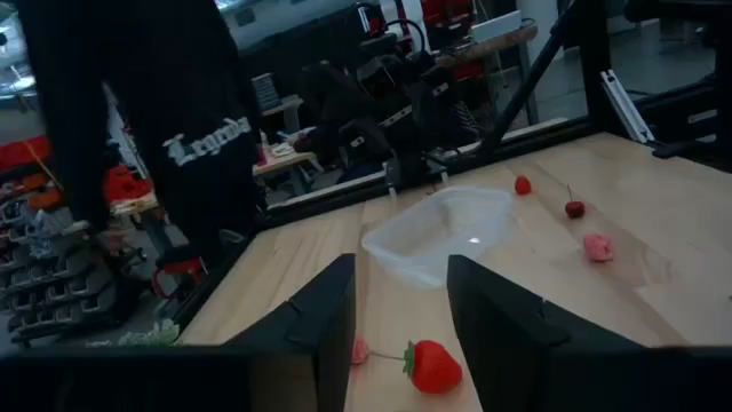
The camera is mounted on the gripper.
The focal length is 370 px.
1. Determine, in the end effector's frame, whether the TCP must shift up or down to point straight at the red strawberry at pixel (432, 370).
down
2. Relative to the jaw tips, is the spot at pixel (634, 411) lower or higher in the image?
lower
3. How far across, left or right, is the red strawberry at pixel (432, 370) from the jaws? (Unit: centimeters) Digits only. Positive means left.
-3.9
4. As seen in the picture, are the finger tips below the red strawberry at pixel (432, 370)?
no
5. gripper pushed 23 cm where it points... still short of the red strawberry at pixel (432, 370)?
no
